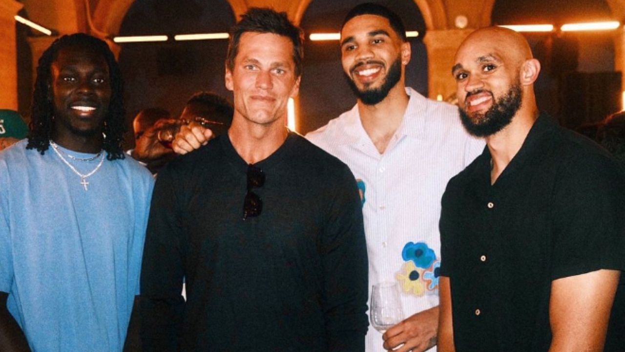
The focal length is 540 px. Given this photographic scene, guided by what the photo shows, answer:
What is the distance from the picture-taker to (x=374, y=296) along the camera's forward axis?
220 centimetres

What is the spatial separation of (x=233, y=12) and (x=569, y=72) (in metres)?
6.20

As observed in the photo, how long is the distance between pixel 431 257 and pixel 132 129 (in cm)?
1029

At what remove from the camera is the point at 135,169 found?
231 cm

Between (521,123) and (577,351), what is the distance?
34.6 inches

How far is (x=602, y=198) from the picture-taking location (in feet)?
5.81

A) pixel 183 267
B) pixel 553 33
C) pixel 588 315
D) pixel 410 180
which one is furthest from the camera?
pixel 553 33

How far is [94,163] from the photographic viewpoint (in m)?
2.21

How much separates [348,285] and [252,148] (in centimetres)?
67

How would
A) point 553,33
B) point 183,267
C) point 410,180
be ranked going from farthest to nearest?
point 553,33, point 410,180, point 183,267

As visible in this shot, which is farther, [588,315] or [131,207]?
[131,207]

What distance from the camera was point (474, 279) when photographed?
2.14 meters

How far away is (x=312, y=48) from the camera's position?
439 inches

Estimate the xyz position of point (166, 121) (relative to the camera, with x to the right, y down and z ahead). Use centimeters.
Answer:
(-77, -29, 288)

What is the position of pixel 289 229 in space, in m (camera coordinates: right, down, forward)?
(-0.09, 0.20, 2.05)

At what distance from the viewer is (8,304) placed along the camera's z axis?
6.61 ft

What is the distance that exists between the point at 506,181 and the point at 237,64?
1.18 m

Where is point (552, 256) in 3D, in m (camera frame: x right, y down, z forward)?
(0.83, 0.28, 1.88)

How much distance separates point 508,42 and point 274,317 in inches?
56.4

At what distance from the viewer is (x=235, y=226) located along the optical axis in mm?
2053

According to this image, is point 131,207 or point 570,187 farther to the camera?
point 131,207

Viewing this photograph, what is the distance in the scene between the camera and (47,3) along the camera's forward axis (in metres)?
8.75

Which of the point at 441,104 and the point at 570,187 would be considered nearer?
the point at 570,187
